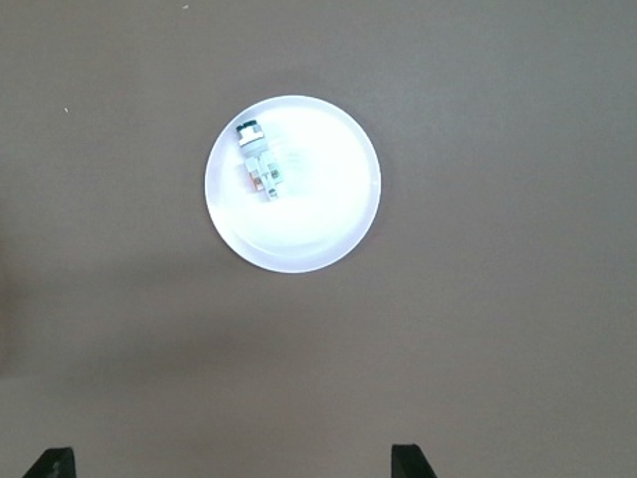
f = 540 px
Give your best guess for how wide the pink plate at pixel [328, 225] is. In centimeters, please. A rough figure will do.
18cm.
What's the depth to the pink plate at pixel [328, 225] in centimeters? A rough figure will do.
58cm.
